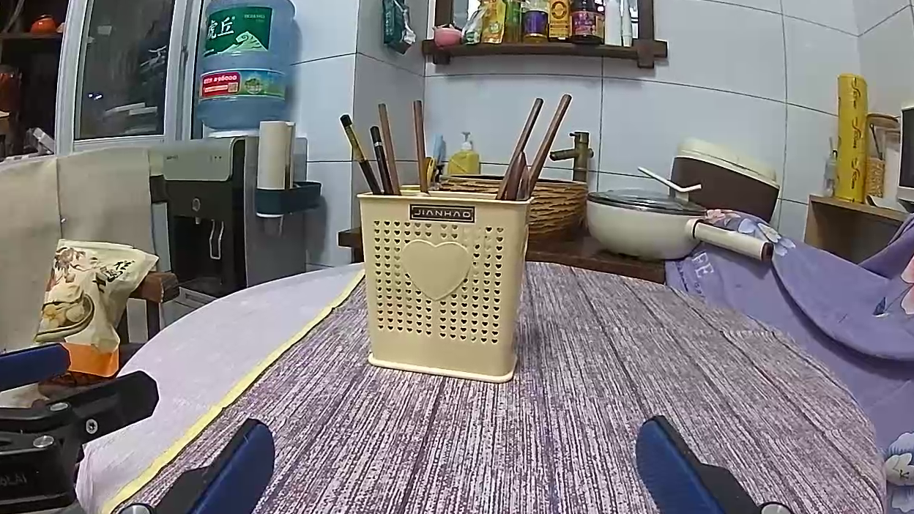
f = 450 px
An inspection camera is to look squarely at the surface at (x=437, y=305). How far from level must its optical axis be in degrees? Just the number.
6
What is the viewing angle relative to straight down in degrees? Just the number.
78
